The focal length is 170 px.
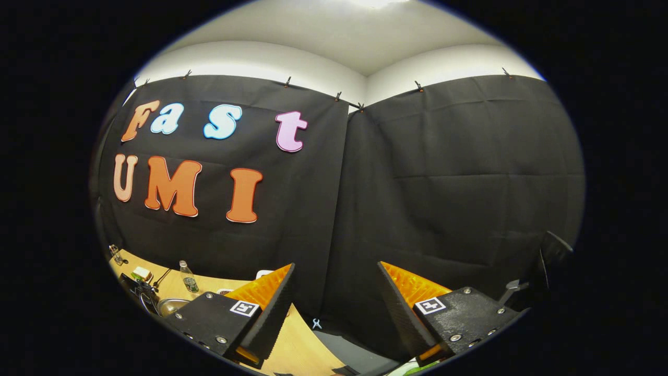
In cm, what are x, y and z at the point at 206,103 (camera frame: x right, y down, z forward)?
(-67.1, -61.6, 57.8)

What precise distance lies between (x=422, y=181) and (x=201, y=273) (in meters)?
1.254

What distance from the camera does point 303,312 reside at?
3.285 feet

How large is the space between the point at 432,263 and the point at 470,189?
1.183 feet

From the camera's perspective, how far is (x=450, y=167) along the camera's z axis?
0.540 metres

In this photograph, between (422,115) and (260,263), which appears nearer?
(422,115)

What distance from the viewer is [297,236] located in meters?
0.957

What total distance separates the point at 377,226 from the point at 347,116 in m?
0.901

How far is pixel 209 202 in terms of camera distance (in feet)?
2.282

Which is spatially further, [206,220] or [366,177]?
[366,177]

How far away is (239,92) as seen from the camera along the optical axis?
0.665 meters

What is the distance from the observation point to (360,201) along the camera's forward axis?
3.232ft

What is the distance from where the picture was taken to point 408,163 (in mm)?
721

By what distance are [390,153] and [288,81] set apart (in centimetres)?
83.2

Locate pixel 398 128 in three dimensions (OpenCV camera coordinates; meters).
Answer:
(0.353, -0.446, 0.767)

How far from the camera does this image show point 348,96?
143.3cm

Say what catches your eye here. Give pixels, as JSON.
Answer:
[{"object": "pot", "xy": [169, 305]}]
